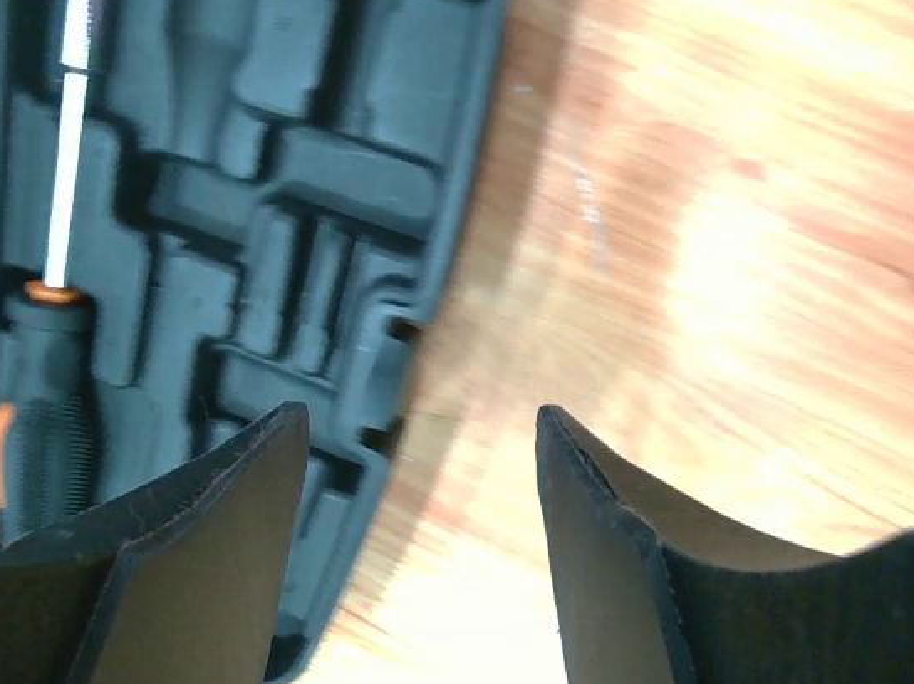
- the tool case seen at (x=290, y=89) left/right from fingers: 3 centimeters to the left
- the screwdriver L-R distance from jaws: 13 centimeters to the left
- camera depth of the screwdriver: 21 centimeters
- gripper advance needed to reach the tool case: 8 centimeters
